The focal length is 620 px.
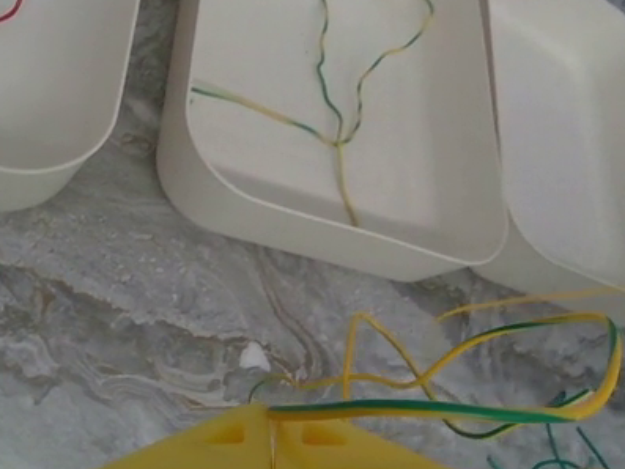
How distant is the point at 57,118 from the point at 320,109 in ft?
0.697

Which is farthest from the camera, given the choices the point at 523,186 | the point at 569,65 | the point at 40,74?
the point at 569,65

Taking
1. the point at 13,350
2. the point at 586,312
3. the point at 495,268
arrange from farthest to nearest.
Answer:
the point at 586,312 → the point at 495,268 → the point at 13,350

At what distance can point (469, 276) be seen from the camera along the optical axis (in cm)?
53.6

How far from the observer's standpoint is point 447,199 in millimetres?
509

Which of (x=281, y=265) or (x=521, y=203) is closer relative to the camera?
(x=281, y=265)

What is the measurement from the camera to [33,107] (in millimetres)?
364

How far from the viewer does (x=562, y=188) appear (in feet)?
2.160

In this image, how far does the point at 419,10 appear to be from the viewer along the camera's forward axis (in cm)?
59.5

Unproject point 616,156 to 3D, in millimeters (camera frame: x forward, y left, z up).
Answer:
(694, -330, 85)

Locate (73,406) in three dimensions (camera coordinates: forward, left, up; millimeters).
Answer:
(327, 129, -93)

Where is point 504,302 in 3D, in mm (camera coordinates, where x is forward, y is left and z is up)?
(547, -164, -58)

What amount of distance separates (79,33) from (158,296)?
184 millimetres

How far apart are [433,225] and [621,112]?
0.337 metres

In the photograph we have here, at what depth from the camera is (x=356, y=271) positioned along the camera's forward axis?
468mm

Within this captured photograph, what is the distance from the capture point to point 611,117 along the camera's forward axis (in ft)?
2.339

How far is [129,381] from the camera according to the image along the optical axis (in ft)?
1.142

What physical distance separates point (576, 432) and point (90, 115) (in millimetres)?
463

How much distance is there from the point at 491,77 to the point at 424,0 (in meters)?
0.125

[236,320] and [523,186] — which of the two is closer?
[236,320]

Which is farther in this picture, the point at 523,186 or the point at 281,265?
the point at 523,186

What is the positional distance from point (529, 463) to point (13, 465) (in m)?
0.378

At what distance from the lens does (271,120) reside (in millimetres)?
468
